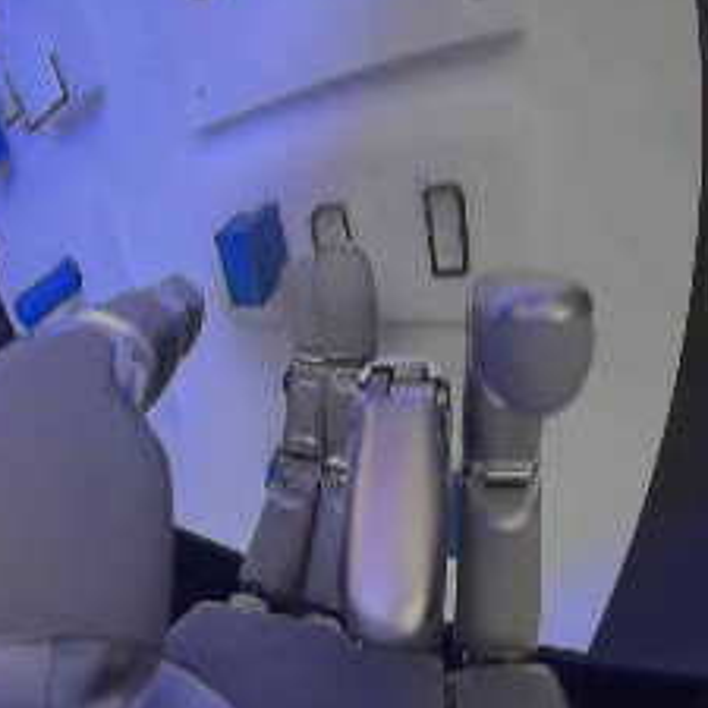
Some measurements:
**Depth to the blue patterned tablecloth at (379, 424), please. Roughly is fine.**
Can't see any blue patterned tablecloth

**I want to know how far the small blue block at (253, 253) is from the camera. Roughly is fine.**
About 120 mm

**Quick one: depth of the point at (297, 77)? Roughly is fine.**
About 109 mm

